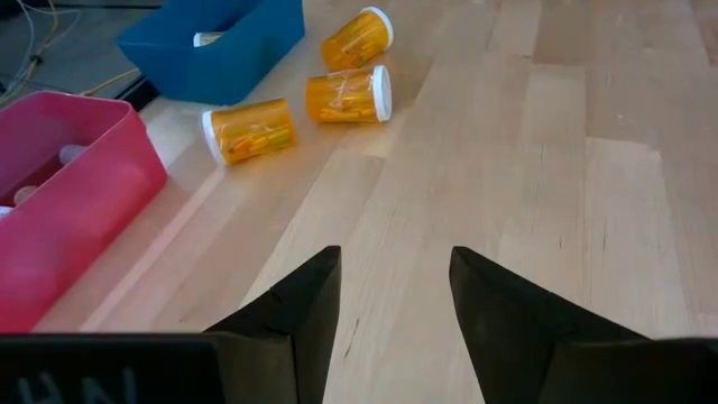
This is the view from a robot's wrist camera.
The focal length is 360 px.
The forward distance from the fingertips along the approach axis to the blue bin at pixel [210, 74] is 10.9 inches.
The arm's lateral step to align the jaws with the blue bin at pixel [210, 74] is 6.2 inches to the left.
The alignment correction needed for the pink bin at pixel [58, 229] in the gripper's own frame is 8.2 inches to the left and 1.5 inches down.
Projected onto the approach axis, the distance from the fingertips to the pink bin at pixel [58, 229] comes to 4.7 inches.
